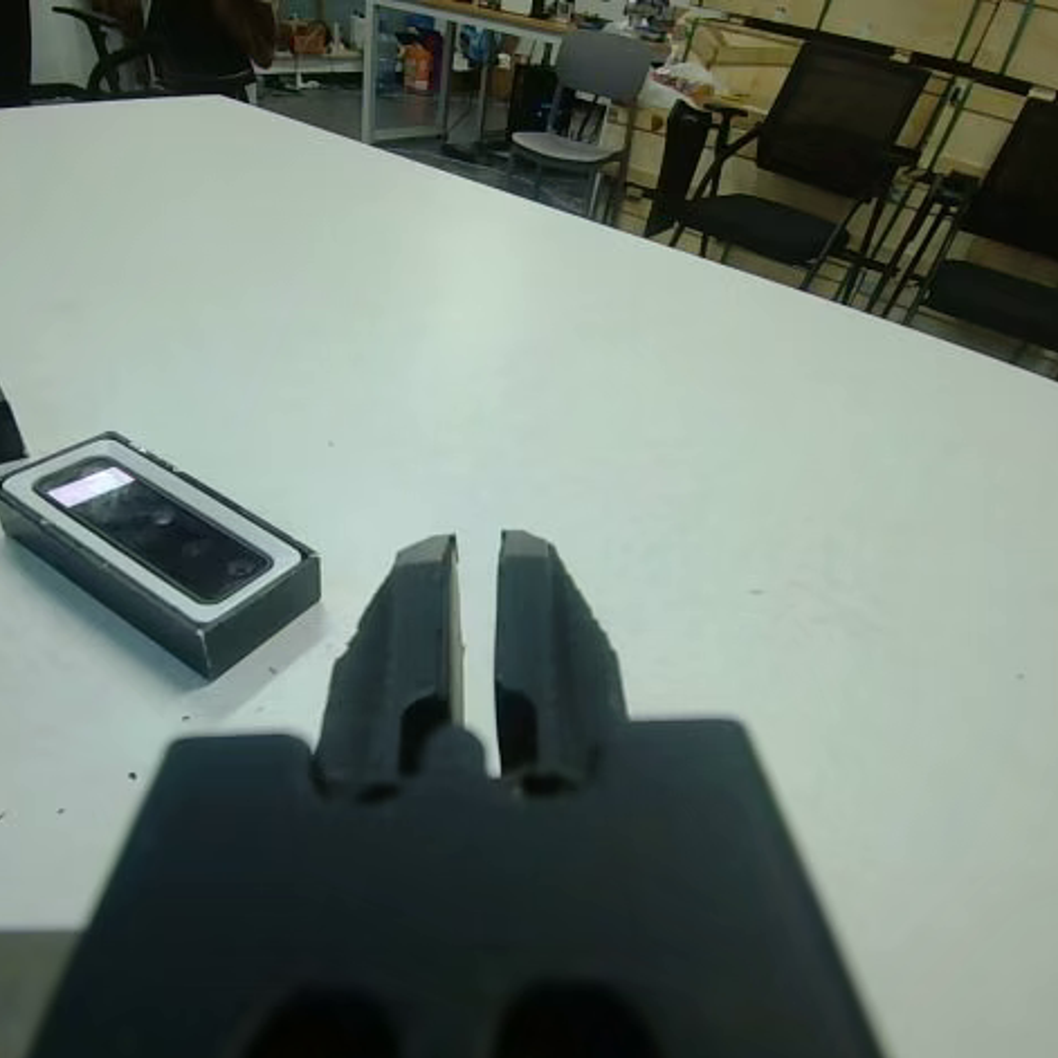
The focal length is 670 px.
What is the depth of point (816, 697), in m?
0.236
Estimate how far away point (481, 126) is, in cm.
366.7
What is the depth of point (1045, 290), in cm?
191.0
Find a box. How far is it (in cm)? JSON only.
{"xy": [210, 641], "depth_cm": 19.5}
